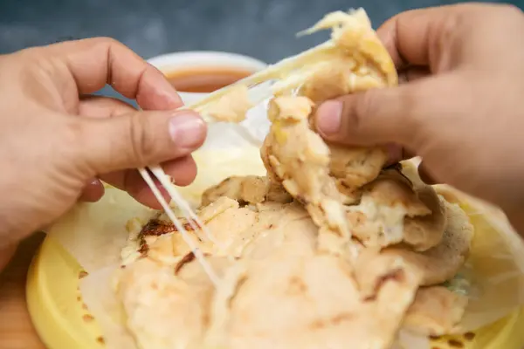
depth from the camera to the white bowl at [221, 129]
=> About 63.5 cm
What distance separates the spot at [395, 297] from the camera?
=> About 42.5 cm
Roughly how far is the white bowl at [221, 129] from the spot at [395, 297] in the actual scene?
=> About 25.2 cm
